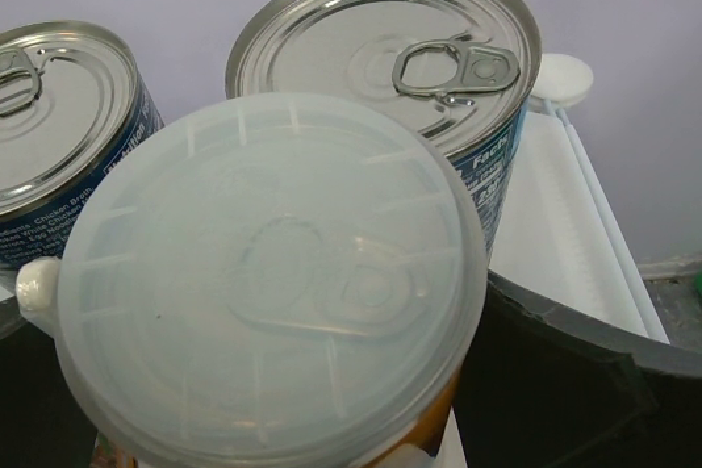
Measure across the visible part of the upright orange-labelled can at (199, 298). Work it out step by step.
Real size ≈ 7.4 cm
Endpoints: (20, 309), (485, 281)
Size in the image = √((485 - 20)² + (309 - 281)²) = 466 px
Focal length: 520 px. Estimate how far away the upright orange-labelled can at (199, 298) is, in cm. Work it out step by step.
Distance = focal length · real size / size in the image = 520 · 7.4 / 466 = 8.3 cm
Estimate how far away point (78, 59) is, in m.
0.174
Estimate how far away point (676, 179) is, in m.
0.406
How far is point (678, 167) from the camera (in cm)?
39.5
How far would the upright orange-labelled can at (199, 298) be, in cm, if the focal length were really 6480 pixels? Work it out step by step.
Distance = focal length · real size / size in the image = 6480 · 7.4 / 466 = 102.9 cm
